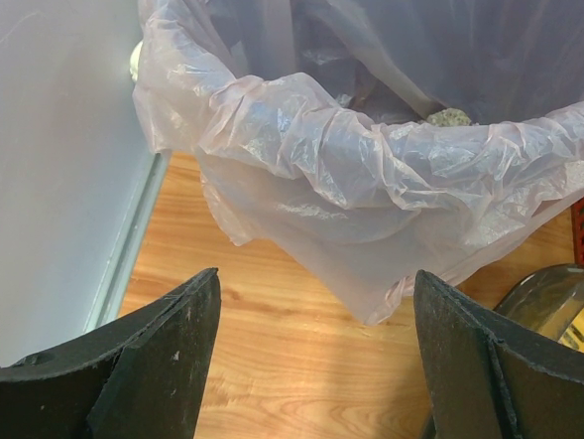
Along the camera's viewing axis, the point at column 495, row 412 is 3.1 inches out.
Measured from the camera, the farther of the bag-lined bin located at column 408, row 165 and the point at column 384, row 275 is the point at column 384, row 275.
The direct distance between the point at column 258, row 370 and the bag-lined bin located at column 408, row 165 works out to 11.9 inches.
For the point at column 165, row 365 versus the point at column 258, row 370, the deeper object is the point at column 258, row 370.
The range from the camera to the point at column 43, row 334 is 16.7 inches.
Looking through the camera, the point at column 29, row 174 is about 15.4 inches away.
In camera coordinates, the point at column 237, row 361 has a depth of 15.5 inches.
